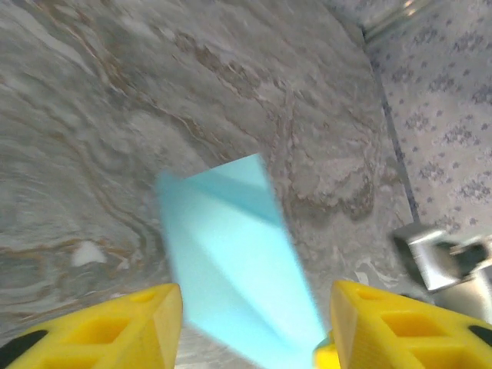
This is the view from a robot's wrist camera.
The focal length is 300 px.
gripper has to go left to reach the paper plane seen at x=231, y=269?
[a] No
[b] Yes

[b]

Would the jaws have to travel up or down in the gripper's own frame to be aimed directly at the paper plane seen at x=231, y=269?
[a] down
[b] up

[a]

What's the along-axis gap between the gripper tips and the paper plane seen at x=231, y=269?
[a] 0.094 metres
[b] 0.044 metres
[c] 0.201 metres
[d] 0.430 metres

[a]

